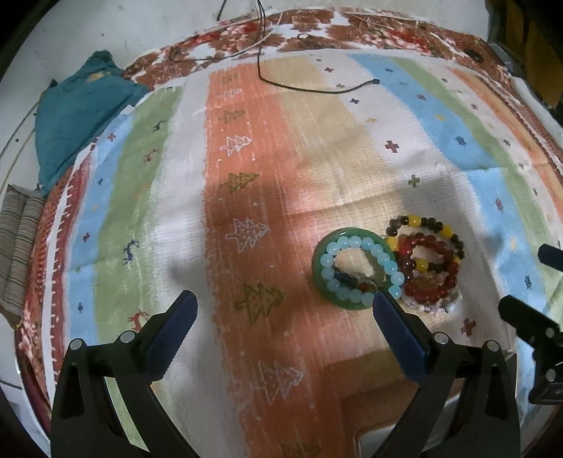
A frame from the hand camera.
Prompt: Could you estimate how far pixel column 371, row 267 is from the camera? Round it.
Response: 0.18 m

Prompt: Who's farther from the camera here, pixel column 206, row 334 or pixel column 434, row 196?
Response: pixel column 434, row 196

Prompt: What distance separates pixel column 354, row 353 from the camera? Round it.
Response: 0.15 m

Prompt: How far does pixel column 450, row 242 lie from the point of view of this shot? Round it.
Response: 0.18 m

